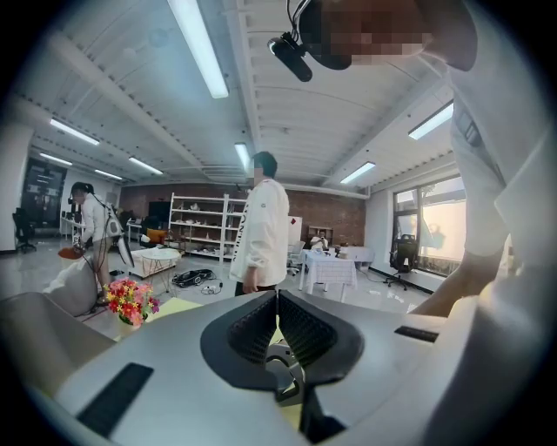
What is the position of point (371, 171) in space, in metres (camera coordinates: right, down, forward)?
(2.694, -1.598, 3.151)

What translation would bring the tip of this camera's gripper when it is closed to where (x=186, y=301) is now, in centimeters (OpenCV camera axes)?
(-44.4, 30.8, 40.2)

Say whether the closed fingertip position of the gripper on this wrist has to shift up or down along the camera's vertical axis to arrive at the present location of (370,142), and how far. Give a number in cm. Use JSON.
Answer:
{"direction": "up", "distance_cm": 154.7}

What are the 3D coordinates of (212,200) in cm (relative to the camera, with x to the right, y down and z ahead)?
(-207.9, -84.2, 397.5)

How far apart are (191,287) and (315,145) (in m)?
3.784

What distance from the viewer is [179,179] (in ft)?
13.726

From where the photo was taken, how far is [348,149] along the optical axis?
2.467 metres

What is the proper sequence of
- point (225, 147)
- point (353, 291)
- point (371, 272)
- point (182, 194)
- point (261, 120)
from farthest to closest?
point (182, 194) → point (371, 272) → point (225, 147) → point (353, 291) → point (261, 120)

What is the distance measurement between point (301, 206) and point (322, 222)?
95.6 centimetres

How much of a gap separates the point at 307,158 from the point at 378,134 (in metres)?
1.779

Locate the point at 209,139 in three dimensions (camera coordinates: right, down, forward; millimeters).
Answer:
(-1541, -1980, 2486)

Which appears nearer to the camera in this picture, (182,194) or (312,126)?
(312,126)

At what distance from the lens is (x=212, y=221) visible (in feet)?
13.532

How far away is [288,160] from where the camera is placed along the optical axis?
3.345 m

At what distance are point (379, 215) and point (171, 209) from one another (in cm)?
711.2

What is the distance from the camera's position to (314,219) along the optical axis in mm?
4641

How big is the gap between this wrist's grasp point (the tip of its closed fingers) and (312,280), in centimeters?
191.2

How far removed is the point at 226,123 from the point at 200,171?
2.278m

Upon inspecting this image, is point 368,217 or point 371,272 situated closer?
point 371,272

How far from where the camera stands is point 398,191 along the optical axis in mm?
3283

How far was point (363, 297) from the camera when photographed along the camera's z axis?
2.188 metres

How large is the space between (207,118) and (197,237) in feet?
11.648

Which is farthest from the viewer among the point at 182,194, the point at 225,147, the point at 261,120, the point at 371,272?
the point at 182,194

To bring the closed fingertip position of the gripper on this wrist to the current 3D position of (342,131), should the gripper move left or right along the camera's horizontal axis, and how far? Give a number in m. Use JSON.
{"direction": "right", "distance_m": 1.186}

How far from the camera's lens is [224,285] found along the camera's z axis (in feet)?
7.832

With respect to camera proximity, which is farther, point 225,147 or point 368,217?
point 368,217

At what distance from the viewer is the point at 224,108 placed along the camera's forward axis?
1643 mm
